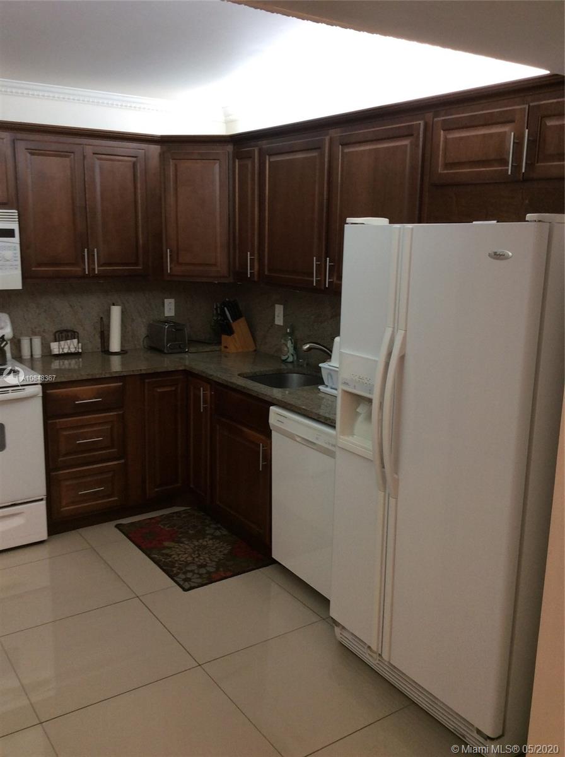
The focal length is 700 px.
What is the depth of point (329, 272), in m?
3.25
